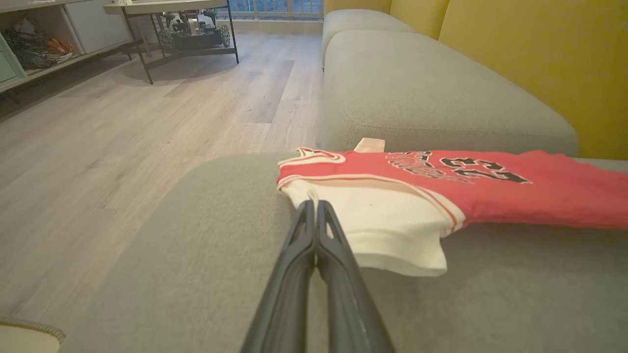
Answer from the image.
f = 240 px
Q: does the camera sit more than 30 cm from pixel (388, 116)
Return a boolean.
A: true
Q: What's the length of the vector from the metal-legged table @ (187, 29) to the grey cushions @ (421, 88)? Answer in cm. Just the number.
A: 228.9
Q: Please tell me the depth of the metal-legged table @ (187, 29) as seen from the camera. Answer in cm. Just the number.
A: 210.3
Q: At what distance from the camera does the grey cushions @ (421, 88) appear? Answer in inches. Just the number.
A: 24.6
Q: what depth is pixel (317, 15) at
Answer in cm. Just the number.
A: 286.9
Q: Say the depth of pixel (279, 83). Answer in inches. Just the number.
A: 61.1
